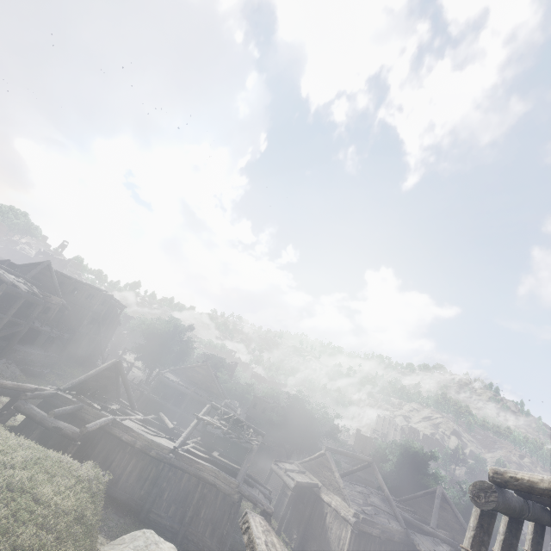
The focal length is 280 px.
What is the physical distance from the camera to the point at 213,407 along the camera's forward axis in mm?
22781

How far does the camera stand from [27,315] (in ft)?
93.9

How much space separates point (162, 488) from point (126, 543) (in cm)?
446

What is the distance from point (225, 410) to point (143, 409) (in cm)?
1802

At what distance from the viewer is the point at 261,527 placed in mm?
2660

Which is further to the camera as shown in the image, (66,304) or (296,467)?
(66,304)

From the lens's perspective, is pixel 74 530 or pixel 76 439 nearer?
pixel 74 530

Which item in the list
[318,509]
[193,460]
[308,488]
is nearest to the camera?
[193,460]

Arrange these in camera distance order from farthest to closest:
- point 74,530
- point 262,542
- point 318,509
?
point 318,509 → point 74,530 → point 262,542

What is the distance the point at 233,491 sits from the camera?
53.7 feet

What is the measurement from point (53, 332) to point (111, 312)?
1150 centimetres

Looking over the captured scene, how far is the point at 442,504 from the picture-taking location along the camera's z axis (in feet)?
88.8

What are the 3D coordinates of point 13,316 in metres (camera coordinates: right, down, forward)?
(-25.41, 3.96, 26.70)

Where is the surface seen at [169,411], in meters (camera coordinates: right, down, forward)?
(-13.44, 17.24, 34.81)

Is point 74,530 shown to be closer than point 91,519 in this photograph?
Yes

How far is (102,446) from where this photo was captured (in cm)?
1722

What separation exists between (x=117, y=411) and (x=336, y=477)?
17.4 m

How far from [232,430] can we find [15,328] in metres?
22.3

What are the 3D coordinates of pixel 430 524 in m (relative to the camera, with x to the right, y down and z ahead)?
(14.70, 23.71, 26.20)

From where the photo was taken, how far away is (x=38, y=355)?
27.8 m

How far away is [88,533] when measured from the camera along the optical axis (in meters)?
9.17

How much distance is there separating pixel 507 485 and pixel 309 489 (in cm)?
2233

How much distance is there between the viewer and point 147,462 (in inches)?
669
